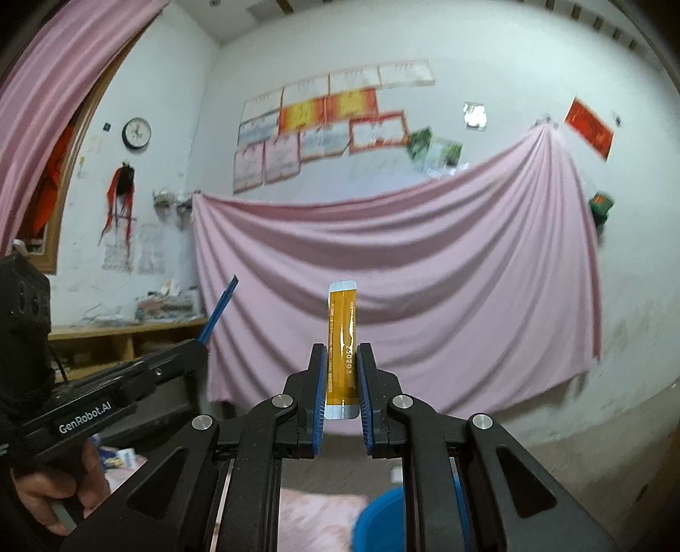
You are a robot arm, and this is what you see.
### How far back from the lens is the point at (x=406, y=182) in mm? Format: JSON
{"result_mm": 1019}

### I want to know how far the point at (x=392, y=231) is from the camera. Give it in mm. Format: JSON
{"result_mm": 977}

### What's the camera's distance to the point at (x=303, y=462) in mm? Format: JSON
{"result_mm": 1017}

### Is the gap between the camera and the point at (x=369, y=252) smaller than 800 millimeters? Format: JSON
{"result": false}

